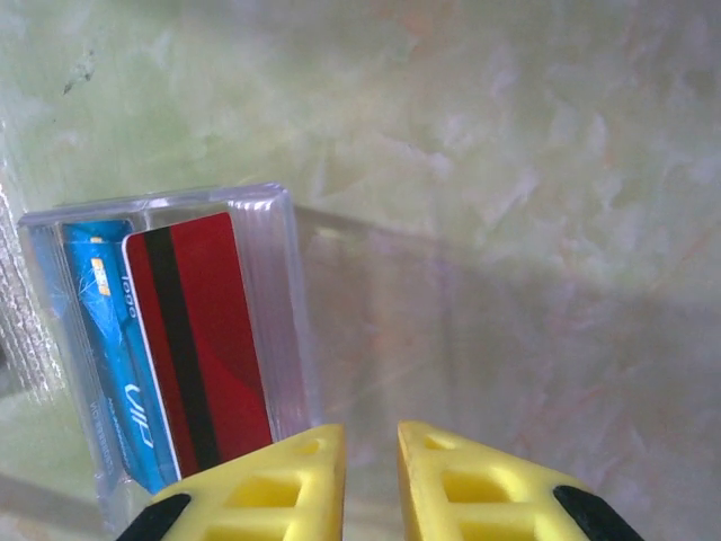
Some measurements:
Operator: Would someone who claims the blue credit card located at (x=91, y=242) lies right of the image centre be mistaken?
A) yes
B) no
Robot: A
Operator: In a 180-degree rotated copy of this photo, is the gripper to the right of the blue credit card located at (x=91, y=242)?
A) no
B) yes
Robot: A
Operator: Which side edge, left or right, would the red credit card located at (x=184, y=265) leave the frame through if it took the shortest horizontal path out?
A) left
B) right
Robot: A
